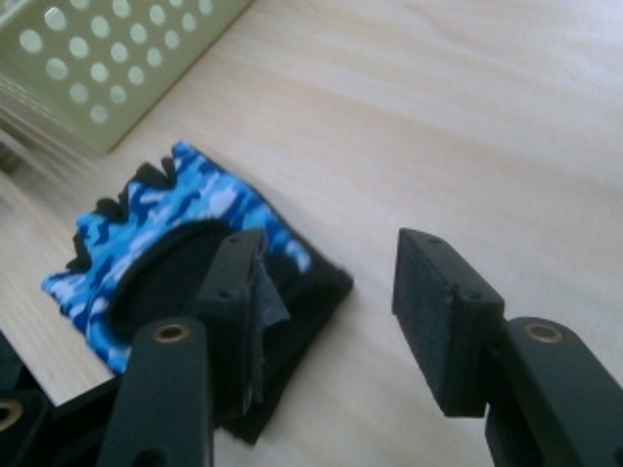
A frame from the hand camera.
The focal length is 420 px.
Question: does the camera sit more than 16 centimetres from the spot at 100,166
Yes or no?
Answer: yes

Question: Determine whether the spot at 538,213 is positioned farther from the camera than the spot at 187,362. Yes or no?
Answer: yes

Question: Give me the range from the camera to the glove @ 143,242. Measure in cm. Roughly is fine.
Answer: 17

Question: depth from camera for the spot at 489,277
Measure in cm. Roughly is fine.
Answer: 15

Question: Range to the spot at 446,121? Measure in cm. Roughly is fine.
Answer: 19

